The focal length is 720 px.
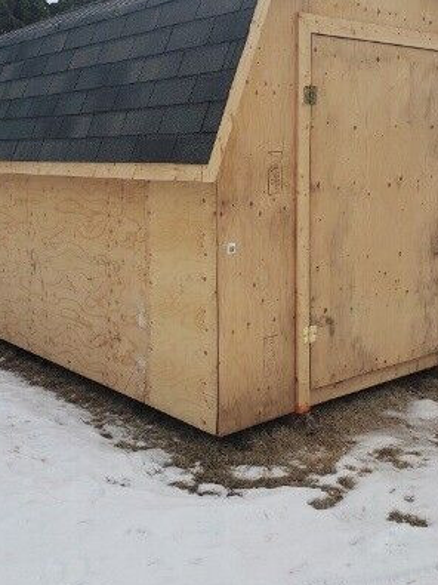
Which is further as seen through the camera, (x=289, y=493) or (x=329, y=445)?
(x=329, y=445)

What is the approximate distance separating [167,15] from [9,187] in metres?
2.58

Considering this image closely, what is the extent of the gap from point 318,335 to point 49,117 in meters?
2.54

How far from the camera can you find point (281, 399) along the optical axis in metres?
4.80

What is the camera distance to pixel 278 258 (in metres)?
4.61

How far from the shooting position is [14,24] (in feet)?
117

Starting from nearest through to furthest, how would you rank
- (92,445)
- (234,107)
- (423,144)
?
(234,107) < (92,445) < (423,144)

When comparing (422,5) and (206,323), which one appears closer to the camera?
(206,323)

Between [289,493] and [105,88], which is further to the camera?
[105,88]

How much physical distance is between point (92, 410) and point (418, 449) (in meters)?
2.26

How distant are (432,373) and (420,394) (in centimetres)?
49

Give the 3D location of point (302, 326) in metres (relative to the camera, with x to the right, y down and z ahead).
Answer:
(0.55, 0.22, 4.79)

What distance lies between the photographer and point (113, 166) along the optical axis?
4.39 metres

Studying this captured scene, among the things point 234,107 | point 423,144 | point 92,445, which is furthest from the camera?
point 423,144

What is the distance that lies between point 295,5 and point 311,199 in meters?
1.24

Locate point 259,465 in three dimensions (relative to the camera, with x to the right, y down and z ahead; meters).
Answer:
(0.24, 1.01, 4.29)

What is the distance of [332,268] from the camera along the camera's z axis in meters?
4.97

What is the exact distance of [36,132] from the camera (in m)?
5.36

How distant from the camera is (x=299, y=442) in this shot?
4634 millimetres

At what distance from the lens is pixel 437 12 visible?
5318mm

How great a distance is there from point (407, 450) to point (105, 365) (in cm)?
223

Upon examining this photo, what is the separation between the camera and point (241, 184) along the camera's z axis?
434cm

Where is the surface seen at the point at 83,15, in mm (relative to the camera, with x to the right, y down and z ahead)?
(-1152, -2351, 5923)
